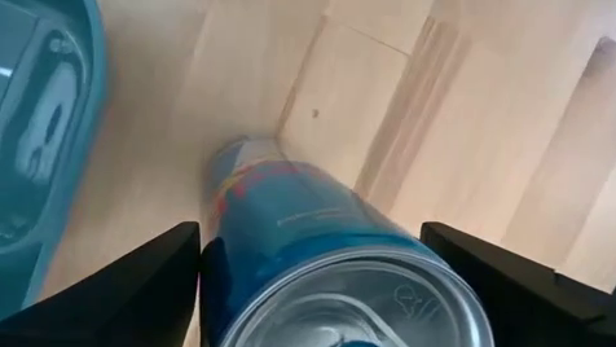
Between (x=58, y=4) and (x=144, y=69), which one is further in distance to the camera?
(x=144, y=69)

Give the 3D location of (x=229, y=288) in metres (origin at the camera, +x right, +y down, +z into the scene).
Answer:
(-0.014, 0.021, 0.075)

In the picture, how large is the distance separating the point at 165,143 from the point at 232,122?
1.24 inches

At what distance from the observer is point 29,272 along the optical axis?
0.563 feet

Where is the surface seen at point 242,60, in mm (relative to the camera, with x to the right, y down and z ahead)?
(-29, -50, 184)

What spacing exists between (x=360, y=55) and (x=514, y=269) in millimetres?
138

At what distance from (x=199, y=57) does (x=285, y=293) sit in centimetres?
13.8

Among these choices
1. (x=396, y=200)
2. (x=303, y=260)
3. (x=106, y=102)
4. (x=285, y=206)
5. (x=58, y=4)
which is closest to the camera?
(x=303, y=260)

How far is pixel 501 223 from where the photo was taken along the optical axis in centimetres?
23.5

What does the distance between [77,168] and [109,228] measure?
0.03 m

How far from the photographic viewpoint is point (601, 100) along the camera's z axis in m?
0.23

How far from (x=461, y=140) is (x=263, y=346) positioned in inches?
6.94

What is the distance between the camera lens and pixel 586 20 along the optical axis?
221 mm

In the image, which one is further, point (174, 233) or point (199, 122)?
point (199, 122)

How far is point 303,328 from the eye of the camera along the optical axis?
7.3cm

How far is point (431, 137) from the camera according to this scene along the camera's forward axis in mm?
214

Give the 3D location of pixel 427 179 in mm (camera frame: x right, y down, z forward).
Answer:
(61, 3, 219)

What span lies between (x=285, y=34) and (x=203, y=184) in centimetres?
7.7

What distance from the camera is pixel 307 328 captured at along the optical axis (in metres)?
0.07

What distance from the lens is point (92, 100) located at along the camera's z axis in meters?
0.17

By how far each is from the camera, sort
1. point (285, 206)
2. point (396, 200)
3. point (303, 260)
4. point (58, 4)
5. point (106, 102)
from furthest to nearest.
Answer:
point (396, 200) → point (106, 102) → point (58, 4) → point (285, 206) → point (303, 260)

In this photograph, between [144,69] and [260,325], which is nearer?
[260,325]

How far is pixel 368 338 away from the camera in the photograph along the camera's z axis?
0.249ft
